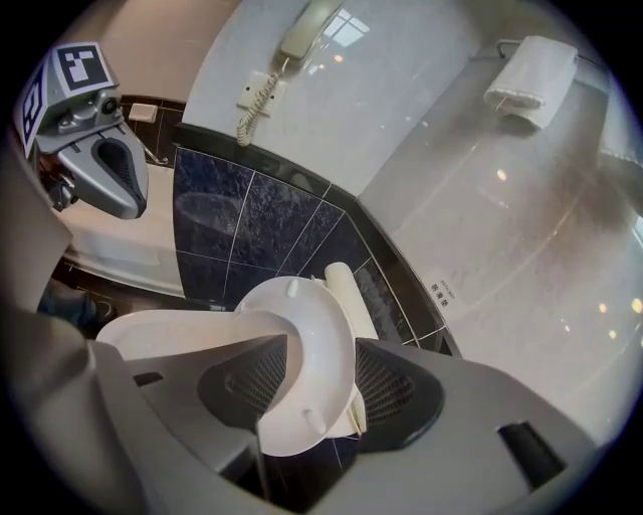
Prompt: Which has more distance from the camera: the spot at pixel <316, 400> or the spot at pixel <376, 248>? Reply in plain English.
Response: Comparing the spot at pixel <376, 248> with the spot at pixel <316, 400>, the object at greater depth is the spot at pixel <376, 248>.

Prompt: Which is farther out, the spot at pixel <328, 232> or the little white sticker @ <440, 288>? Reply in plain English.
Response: In this photo, of the spot at pixel <328, 232> and the little white sticker @ <440, 288>, the more distant one is the spot at pixel <328, 232>.

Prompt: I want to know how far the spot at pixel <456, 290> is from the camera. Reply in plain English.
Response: The distance between the lens and the spot at pixel <456, 290> is 0.224 metres.

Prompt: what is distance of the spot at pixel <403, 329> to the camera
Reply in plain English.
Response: Judging by eye, the spot at pixel <403, 329> is 0.295 metres from the camera.

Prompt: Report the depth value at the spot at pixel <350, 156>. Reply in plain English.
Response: The depth of the spot at pixel <350, 156> is 0.397 metres.

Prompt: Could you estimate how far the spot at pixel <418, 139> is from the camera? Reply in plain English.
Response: The distance from the camera to the spot at pixel <418, 139> is 0.323 metres.

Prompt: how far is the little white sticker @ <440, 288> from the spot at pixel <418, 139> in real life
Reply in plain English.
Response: Measured in 3D, the distance from the spot at pixel <418, 139> to the little white sticker @ <440, 288> is 0.417 metres.

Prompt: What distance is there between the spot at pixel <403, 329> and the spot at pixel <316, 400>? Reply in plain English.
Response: The 3D distance between the spot at pixel <403, 329> and the spot at pixel <316, 400> comes to 0.234 metres.

